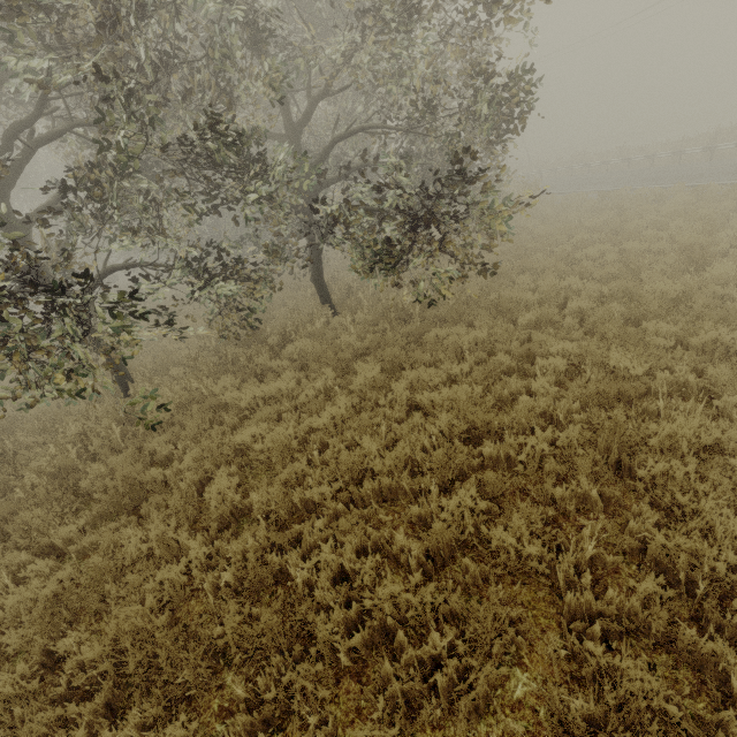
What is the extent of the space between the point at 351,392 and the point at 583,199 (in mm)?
20066

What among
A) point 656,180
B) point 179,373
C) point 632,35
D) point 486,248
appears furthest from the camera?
point 632,35

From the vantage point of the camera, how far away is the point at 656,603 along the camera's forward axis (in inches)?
111

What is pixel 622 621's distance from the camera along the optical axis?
10.2 feet

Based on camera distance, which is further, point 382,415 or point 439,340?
point 439,340

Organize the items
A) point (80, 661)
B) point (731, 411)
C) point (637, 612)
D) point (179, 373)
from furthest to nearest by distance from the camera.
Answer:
point (179, 373) > point (731, 411) > point (80, 661) > point (637, 612)

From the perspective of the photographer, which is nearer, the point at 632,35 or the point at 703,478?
the point at 703,478

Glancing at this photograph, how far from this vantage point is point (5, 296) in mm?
4441

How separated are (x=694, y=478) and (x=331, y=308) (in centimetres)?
985

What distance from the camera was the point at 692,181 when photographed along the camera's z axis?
18.1 metres

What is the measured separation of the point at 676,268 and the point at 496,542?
30.7ft

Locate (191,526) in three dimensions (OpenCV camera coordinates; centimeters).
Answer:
(-255, 229, 532)

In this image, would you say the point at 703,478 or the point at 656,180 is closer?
the point at 703,478

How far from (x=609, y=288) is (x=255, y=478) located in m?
8.48

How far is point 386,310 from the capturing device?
9.94 metres

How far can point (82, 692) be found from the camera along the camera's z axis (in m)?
3.64

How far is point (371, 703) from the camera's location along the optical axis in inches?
117

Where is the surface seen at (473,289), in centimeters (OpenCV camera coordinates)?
(291, -218, 1016)

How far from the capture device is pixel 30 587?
14.4ft

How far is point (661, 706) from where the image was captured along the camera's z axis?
2305mm

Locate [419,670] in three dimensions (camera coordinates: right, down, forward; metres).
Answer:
(0.42, 2.48, 3.02)

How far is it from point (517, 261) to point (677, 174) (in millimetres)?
16229

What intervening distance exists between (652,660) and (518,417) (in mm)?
2845
